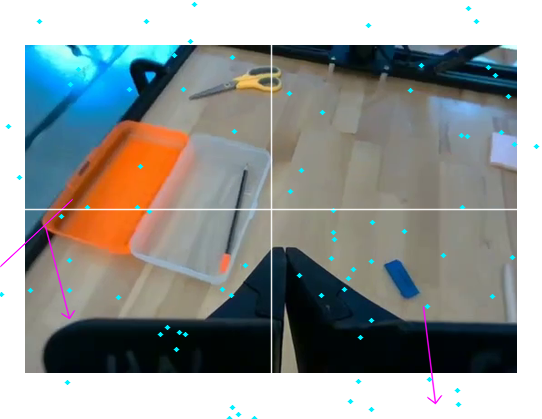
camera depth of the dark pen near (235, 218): 42 cm
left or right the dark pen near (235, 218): Left
